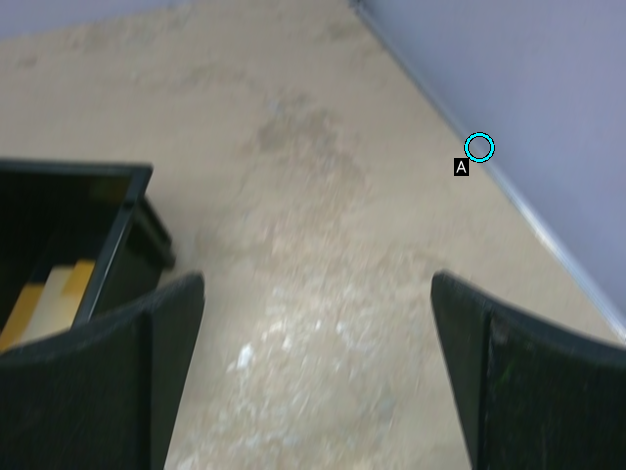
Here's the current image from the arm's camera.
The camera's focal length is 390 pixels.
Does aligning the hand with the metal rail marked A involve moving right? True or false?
True
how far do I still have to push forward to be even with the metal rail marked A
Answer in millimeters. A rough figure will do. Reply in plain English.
224 mm more.
